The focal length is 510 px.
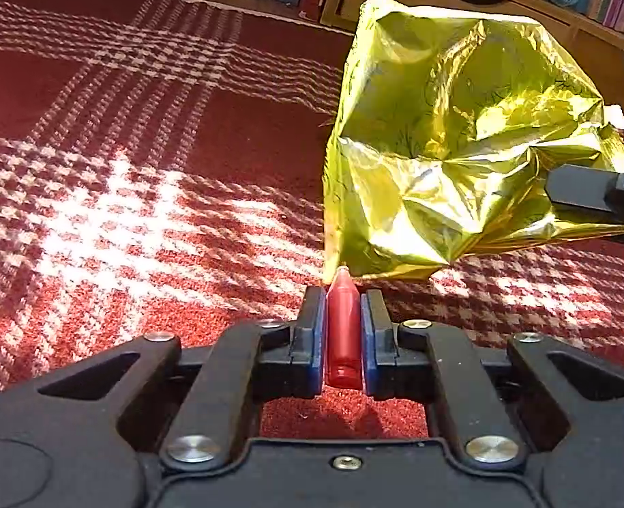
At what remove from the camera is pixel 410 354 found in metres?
0.104

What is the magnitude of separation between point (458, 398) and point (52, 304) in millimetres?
151

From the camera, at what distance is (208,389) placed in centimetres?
7.9

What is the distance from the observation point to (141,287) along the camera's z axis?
0.188 m

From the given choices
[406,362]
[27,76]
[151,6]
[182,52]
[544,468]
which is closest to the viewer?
[544,468]

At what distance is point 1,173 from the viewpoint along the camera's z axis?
0.201 metres

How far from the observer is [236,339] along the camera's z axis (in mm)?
100

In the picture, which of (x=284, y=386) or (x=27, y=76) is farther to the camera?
(x=27, y=76)

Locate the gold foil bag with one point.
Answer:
(452,151)

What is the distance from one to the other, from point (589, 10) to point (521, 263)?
0.368 meters

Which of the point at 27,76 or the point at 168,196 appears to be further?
the point at 27,76

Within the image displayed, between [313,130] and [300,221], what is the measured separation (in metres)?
0.081

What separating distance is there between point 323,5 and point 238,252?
1.064 ft

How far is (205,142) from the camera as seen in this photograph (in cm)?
25.8

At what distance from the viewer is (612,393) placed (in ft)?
0.243

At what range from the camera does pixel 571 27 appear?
437mm

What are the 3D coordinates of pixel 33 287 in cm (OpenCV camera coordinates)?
(-10.4, 1.6, 17.2)

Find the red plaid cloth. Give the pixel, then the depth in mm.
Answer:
[9, 130], 221 mm

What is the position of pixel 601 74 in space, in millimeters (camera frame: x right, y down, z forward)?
(320, -190, 472)
